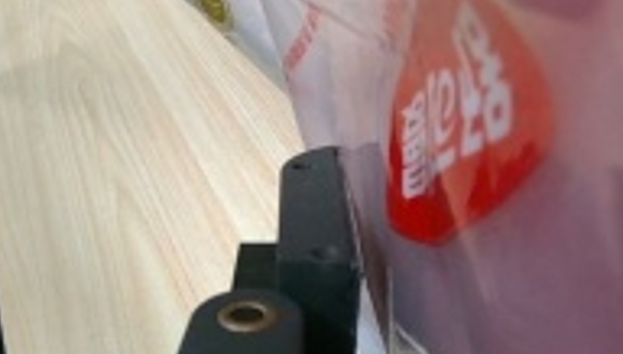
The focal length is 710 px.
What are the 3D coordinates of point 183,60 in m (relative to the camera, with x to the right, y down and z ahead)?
(-0.074, -0.067, 0.404)

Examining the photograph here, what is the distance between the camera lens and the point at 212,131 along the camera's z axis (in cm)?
35.4

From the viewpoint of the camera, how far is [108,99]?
39.5cm

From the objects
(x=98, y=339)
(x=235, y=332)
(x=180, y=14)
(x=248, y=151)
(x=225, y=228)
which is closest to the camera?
(x=235, y=332)

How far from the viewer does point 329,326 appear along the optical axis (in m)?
0.08

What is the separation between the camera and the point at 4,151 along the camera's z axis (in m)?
0.39

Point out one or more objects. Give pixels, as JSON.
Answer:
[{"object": "red label", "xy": [462, 115]}]

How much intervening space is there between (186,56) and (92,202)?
11.0 centimetres

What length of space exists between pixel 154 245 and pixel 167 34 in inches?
6.53

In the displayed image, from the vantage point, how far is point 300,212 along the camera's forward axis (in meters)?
0.09

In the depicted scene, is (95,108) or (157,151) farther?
(95,108)

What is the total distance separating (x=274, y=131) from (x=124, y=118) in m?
0.09

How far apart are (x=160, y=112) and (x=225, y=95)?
0.04 meters

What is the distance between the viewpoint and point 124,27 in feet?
1.46

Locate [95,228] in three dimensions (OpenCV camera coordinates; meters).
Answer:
(-0.100, 0.024, 0.326)

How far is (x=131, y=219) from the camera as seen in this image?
325mm

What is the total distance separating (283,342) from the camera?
68 mm

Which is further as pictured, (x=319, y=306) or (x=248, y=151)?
(x=248, y=151)
